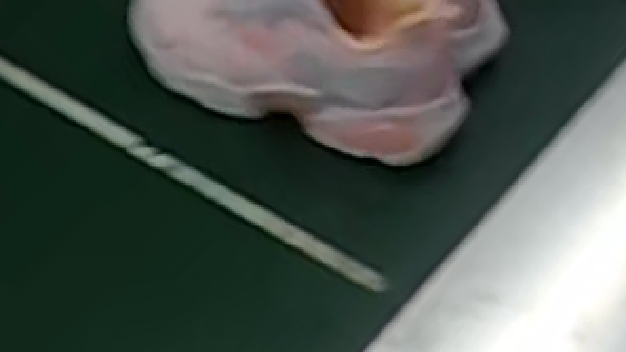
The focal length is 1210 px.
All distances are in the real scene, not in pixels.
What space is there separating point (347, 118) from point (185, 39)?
112 millimetres

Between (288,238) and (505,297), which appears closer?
(505,297)

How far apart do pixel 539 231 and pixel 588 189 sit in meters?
0.039

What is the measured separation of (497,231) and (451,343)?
7.5cm

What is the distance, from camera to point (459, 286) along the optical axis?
1.926ft

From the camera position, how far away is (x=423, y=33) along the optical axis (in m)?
0.653

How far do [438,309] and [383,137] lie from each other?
13.6 centimetres

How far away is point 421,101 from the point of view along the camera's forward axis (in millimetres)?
669

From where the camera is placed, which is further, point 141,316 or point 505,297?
point 141,316

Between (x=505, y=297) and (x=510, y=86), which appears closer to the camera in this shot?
(x=505, y=297)

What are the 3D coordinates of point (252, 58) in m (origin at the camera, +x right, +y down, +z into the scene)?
(-0.035, -0.068, 0.695)

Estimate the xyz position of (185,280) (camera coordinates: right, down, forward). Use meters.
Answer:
(-0.070, 0.057, 0.660)

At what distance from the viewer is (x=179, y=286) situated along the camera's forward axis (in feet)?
2.163

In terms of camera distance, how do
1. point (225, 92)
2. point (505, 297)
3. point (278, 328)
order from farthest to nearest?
point (225, 92) > point (278, 328) > point (505, 297)

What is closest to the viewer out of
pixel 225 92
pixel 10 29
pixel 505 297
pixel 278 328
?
pixel 505 297

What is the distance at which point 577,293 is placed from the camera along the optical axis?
589 millimetres

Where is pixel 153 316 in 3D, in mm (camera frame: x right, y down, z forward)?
(-87, 77, 656)

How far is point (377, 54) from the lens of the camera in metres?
0.653

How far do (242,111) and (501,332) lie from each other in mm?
222

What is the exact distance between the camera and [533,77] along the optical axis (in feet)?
2.577

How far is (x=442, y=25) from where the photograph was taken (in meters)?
0.654

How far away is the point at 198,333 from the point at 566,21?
33.3 centimetres

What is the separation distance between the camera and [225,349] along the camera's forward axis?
2.096ft
